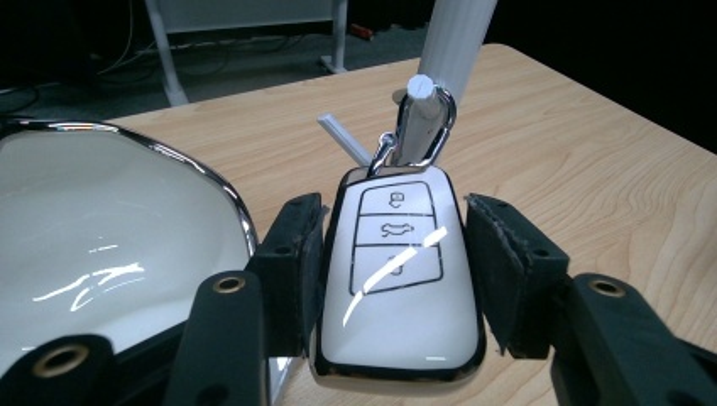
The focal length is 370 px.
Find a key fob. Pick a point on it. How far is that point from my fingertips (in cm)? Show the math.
Where the fingertips would meet: at (389, 227), depth ≈ 11.4 cm
Key fob: at (399, 334), depth ≈ 8.1 cm
Forward = object depth - fingertip depth = 8.1 - 11.4 = -3.3 cm
Right of the fingertips ≈ -0.1 cm
Down from the fingertips ≈ 2.1 cm
Distance = sqrt(forward^2 + right^2 + down^2) = sqrt((-3.3)^2 + (-0.1)^2 + 2.1^2) = 3.9 cm
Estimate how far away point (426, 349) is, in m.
0.08
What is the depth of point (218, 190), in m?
0.17
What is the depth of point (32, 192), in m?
0.16
